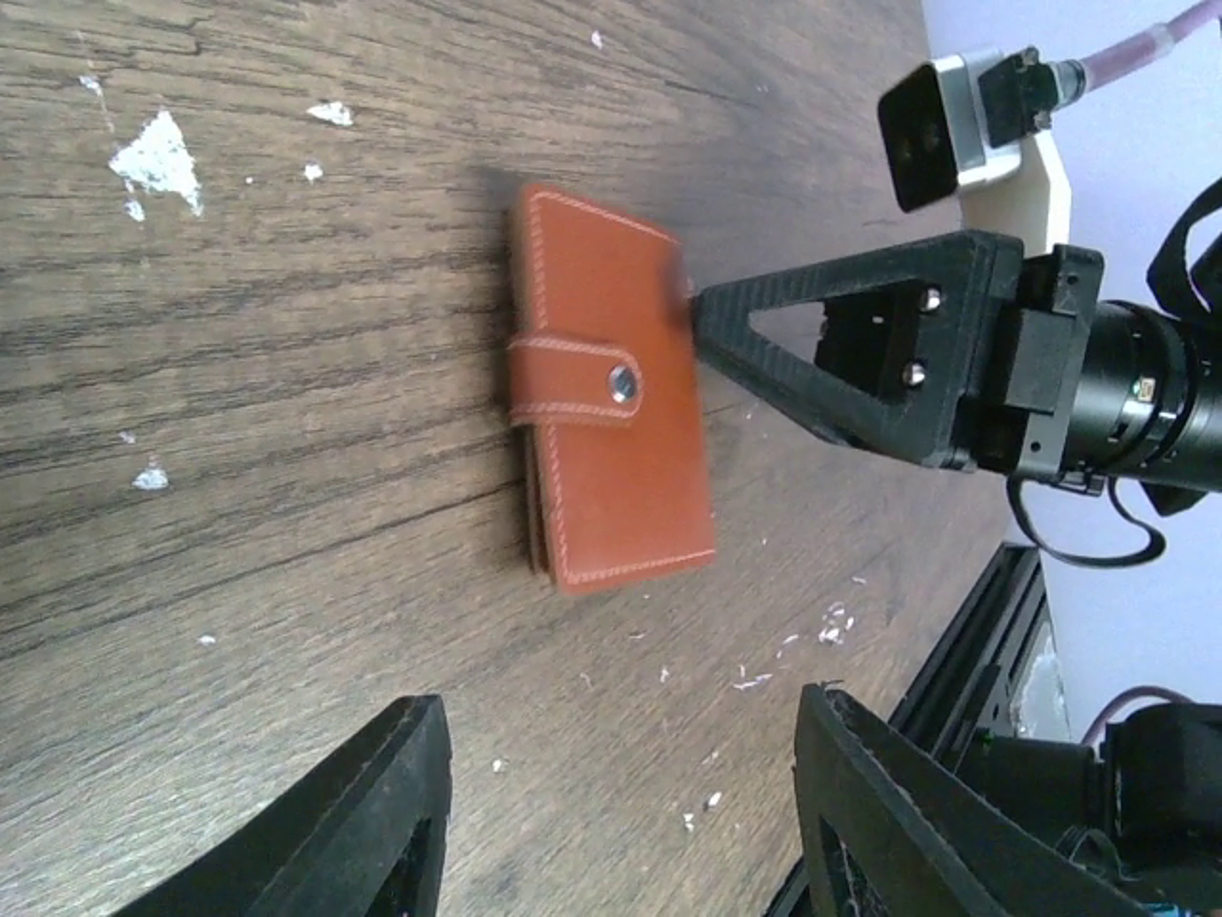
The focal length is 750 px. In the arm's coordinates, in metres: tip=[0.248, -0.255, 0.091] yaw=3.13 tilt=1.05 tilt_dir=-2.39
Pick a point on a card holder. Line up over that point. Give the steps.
Card holder: pixel (604, 400)
Spot straight below the gripper: (298, 700)
Gap right in the image ≈ 0.067 m
Gap up in the image ≈ 0.072 m
Image right, in the arm's axes = (cos(yaw), sin(yaw)) = (cos(3.13), sin(3.13)) = (-1.000, 0.012)
Image up, in the arm's axes = (-sin(yaw), cos(yaw)) = (-0.012, -1.000)
Move = gap right × image right + gap up × image up = 0.067 × (-1.000, 0.012) + 0.072 × (-0.012, -1.000) = (-0.068, -0.071) m
Goal = tip + move = (0.248, -0.255) + (-0.068, -0.071) = (0.180, -0.326) m
Distance to move = √((-0.068)² + (-0.071)²) = 0.098 m
Lined up to begin with (within 0.02 m)? 0.098 ≥ 0.02, so no
